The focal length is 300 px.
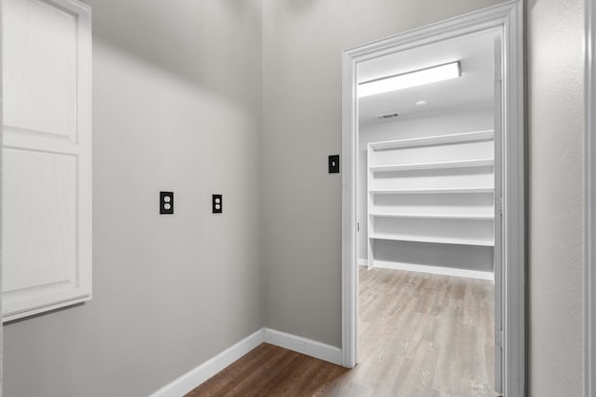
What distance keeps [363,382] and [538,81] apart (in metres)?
1.81

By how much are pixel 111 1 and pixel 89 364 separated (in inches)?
64.0

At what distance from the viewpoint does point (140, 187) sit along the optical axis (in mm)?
1476

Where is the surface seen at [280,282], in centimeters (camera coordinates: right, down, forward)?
(-13, 64, 223)

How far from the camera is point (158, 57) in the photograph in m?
1.57

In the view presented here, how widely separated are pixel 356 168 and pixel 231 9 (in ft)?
4.52

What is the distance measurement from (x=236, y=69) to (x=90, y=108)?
1054mm

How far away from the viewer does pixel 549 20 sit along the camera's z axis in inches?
42.3

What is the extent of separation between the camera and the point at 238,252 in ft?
6.83

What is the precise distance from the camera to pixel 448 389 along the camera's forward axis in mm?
1706

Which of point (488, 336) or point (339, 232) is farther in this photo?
point (488, 336)

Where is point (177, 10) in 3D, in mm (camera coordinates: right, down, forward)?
(-677, -1057, 1674)

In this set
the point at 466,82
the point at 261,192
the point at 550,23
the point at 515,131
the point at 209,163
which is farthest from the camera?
the point at 466,82

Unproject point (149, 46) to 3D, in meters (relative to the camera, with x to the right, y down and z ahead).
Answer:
(-0.76, -0.78, 1.53)

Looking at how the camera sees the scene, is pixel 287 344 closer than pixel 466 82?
Yes

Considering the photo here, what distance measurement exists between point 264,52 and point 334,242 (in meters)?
1.54

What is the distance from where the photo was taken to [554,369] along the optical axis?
1.01 meters

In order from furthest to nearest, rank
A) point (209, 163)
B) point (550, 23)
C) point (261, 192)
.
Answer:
1. point (261, 192)
2. point (209, 163)
3. point (550, 23)

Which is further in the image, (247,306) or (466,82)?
(466,82)

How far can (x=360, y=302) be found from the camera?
3231mm

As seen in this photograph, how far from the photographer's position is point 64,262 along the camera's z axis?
1.19 metres

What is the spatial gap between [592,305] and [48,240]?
1.73 meters

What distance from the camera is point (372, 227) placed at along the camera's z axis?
506cm
